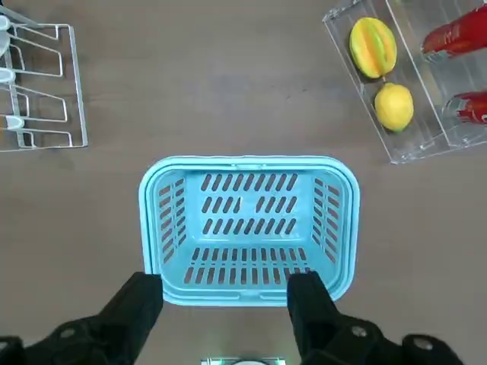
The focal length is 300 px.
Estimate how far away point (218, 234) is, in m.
0.63
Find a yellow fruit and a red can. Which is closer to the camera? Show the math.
Yellow fruit: at (373, 41), depth: about 49.1 cm
Red can: at (460, 37), depth: about 39.4 cm
Comparison: 39.4 < 49.1
Closer: red can
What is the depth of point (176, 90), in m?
0.57
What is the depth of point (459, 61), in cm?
54.9
